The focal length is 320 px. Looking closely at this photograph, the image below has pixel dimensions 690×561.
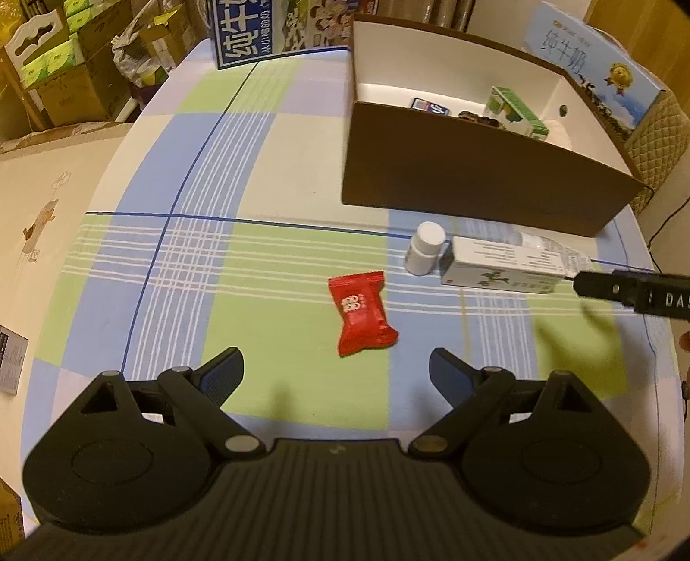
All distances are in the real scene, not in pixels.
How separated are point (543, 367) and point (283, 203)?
30.0 centimetres

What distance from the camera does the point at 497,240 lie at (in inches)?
12.28

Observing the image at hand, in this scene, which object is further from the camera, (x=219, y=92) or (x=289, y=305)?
(x=219, y=92)

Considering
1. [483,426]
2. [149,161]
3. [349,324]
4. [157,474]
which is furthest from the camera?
[149,161]

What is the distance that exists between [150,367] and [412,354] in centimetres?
21.6

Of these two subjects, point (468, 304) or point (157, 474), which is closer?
point (157, 474)

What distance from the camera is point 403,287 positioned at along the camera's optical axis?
0.919 ft

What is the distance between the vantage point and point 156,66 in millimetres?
741

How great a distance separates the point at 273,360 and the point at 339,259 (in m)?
0.106

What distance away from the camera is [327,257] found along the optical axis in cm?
28.7

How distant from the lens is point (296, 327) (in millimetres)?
255

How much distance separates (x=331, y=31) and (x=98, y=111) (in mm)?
870

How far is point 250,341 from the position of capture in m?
0.245

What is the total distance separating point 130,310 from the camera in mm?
245

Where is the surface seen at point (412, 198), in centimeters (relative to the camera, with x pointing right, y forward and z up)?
(7.2, 29.9, 7.3)

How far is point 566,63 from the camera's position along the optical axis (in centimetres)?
38.0

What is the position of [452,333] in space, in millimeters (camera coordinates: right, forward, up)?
(99, 263, -51)
